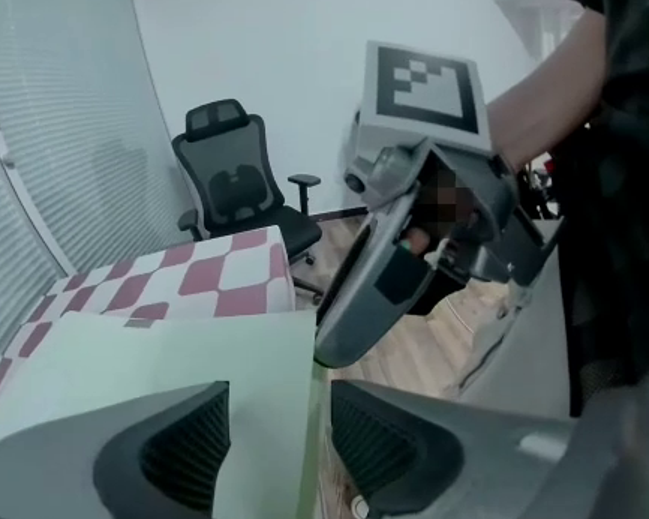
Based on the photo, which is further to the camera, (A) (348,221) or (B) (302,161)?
(A) (348,221)

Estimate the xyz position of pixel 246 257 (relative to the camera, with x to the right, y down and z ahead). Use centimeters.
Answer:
(-12.0, -0.4, 33.4)

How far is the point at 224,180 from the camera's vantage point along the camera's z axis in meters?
1.19

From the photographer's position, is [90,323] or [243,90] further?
[243,90]

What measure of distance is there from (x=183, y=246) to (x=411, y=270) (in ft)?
1.35

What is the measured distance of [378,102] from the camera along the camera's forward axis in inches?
3.94

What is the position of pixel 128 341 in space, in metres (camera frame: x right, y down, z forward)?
(-0.168, 0.071, 0.143)

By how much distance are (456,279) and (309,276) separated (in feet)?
4.37

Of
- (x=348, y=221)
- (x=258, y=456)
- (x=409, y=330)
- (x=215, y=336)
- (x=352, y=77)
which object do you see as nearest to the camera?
(x=258, y=456)

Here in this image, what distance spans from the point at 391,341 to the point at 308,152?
138.6 cm

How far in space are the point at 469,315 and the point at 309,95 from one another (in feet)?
5.63

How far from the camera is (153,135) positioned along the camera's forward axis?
3.180ft

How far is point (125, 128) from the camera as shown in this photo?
71.4cm

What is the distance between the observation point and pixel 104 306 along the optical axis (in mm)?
256

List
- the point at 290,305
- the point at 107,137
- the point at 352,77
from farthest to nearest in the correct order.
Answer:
the point at 352,77 > the point at 107,137 > the point at 290,305

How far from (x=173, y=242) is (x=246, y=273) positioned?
41.73 inches

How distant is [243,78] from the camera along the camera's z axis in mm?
1202

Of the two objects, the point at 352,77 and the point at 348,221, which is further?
the point at 348,221

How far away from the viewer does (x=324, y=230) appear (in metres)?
1.93

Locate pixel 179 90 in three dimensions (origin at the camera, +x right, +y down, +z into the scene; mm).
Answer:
(-877, -1114, 1080)

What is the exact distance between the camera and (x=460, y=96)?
0.10 metres

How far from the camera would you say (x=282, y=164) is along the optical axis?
1.60m

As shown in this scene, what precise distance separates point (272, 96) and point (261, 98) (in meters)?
0.07
